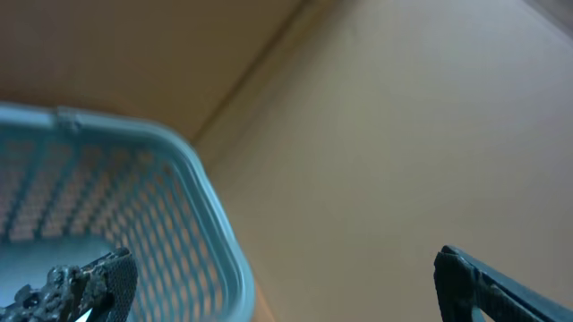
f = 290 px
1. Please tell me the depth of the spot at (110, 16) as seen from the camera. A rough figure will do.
I'd estimate 42 centimeters.
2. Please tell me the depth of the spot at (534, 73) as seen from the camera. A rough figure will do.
I'd estimate 45 centimeters.
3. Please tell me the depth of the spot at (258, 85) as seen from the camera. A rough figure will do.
I'd estimate 68 centimeters.
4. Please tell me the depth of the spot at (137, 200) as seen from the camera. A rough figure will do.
I'd estimate 47 centimeters.
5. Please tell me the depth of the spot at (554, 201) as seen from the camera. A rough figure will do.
I'd estimate 43 centimeters.
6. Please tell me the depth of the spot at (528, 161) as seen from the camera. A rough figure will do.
I'd estimate 45 centimeters.
